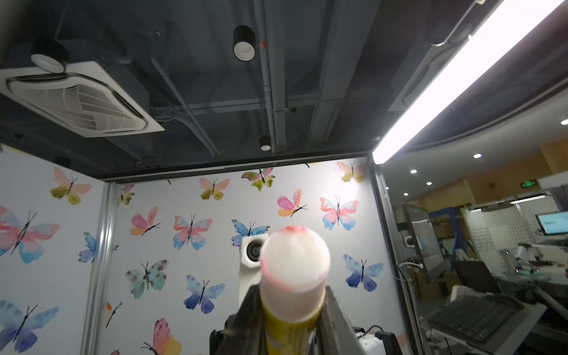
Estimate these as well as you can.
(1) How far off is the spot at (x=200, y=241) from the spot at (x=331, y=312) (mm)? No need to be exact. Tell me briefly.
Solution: Estimated: 725 mm.
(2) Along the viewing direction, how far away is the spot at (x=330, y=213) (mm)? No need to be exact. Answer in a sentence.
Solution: Its depth is about 744 mm.
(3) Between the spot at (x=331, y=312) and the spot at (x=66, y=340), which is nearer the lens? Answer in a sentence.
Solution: The spot at (x=331, y=312) is the nearer one.
